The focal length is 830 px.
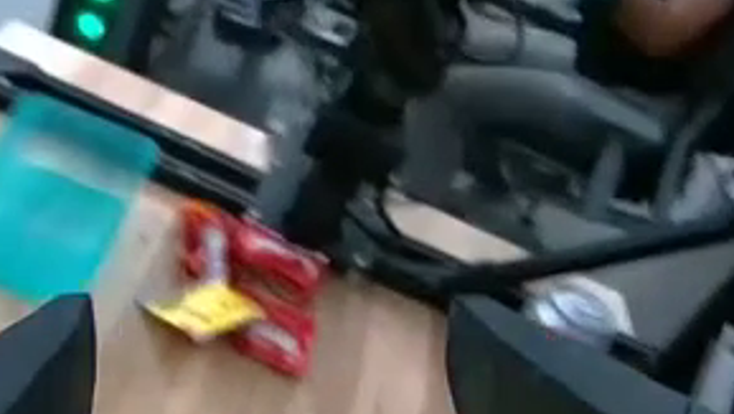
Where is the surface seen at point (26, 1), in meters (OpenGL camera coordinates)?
(-1.280, 0.781, -2.923)

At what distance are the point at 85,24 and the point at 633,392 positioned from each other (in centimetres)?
236.8

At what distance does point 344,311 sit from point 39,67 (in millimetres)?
412

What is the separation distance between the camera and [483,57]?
2.064 metres

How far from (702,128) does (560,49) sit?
36.4 centimetres

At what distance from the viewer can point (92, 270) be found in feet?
1.894

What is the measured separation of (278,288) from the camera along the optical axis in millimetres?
721

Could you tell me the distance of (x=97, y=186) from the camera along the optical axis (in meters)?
0.726

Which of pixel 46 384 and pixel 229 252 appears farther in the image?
pixel 229 252

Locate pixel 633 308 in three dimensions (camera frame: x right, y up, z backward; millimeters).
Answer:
(277, -108, -950)

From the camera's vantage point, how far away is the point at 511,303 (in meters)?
0.855

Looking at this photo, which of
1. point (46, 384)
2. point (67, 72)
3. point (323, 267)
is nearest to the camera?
point (46, 384)

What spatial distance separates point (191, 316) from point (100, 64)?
397mm

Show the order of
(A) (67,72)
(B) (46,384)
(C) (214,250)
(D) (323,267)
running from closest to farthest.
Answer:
(B) (46,384)
(C) (214,250)
(D) (323,267)
(A) (67,72)

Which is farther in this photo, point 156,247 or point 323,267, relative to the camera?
point 323,267

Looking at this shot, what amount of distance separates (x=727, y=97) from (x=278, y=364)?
1682 millimetres

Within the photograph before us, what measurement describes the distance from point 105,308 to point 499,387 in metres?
0.571

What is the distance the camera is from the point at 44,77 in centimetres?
81.3

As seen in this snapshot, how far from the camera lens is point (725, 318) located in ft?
2.607

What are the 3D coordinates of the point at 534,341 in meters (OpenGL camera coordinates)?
(0.018, -0.015, -0.095)

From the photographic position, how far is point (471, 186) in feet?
7.279

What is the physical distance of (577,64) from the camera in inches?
83.46
